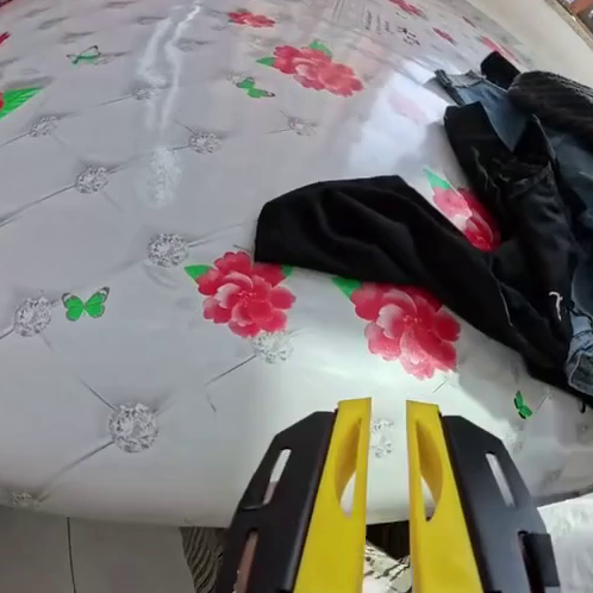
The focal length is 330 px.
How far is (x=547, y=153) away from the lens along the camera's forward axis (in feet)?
1.467

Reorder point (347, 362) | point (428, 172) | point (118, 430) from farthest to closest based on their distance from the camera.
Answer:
point (428, 172)
point (347, 362)
point (118, 430)

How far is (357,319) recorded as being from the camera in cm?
29.2

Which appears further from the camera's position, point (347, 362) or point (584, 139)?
point (584, 139)

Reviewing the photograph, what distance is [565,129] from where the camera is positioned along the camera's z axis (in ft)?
1.737

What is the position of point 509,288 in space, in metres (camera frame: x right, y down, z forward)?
(0.240, -0.022, 0.339)

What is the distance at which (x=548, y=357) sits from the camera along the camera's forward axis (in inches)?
13.04

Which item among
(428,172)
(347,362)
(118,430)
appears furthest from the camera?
(428,172)

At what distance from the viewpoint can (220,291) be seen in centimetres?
26.8

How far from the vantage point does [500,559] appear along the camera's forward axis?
4.4 cm

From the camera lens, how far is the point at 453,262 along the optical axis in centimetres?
32.6

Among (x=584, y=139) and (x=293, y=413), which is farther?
(x=584, y=139)

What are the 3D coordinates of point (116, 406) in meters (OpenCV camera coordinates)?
(-0.124, 0.062, 0.206)

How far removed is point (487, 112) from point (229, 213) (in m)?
0.454

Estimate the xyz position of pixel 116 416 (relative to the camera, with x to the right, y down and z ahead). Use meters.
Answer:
(-0.124, 0.068, 0.203)

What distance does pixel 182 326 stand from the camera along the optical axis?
24.6 centimetres

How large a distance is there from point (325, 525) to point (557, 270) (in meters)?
0.469

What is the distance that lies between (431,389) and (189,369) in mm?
205

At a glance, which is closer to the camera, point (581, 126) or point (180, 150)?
point (180, 150)

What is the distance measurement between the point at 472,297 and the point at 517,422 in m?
0.151

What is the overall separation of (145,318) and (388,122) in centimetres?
41.4

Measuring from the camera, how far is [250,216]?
306 millimetres

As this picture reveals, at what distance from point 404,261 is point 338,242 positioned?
69 mm
